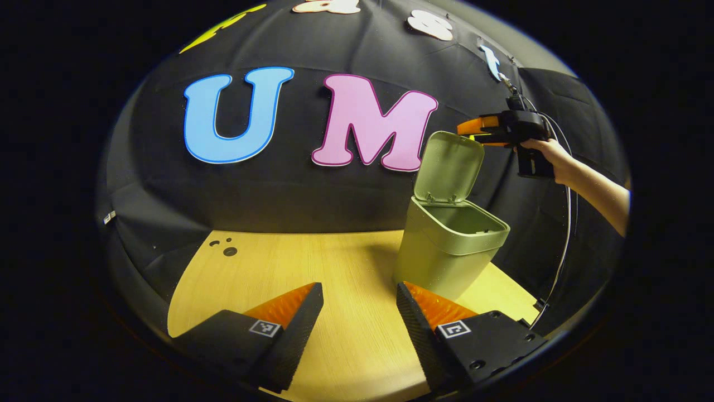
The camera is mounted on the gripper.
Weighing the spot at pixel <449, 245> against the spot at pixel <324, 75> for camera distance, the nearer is the spot at pixel <449, 245>.
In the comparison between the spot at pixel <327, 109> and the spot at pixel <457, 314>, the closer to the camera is the spot at pixel <457, 314>.
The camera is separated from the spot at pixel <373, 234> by 67.5 cm.
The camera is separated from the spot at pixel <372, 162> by 51.0 cm.
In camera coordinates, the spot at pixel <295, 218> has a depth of 55.8 cm.
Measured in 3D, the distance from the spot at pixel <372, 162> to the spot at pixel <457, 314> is 48.4 cm.
